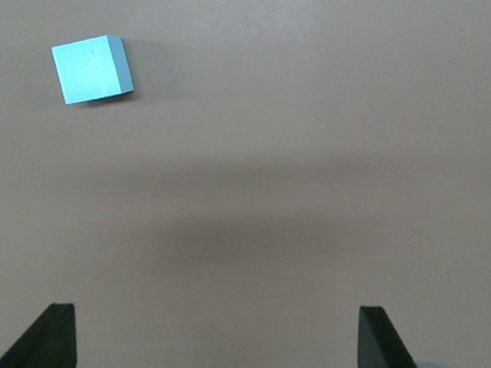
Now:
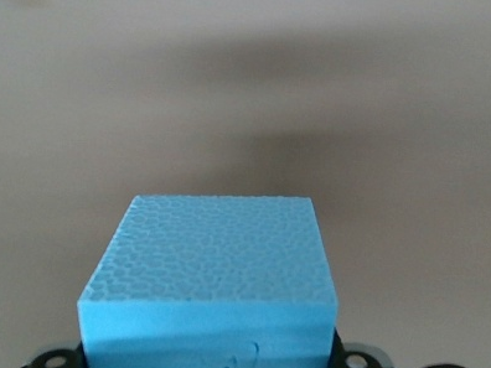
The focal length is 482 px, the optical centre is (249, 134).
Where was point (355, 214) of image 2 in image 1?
[403, 107]
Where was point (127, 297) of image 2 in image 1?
moved
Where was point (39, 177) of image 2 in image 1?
[221, 77]
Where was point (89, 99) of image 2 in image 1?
[259, 31]
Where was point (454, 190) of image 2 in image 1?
[460, 94]
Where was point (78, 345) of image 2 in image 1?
on the gripper
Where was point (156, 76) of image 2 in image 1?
[299, 19]
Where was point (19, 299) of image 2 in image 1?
[194, 158]
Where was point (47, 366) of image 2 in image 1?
on the gripper
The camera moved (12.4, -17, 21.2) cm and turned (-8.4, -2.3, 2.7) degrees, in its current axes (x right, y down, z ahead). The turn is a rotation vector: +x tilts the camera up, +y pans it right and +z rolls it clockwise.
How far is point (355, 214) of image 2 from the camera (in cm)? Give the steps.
In image 1: (403, 107)
Lens distortion: small
Corrected for the turn = (403, 107) rotated by (8.4, 2.3, -2.7) degrees = (425, 26)
Parallax in y = 26 - 214 = -188 px
Pixels from centre = 26 - 134 = -108 px
Depth = (focal length * move down - pixels from centre * move ahead) / parallax = (482 * (-17) - (-108) * 21.2) / (-188) = (-8194 - (-2289.6)) / (-188) = -5904.4 / (-188) = 31.4 cm
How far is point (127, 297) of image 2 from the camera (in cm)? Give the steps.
In image 1: it moved, so can't triangulate
Depth by eye ≈ 11.3 cm
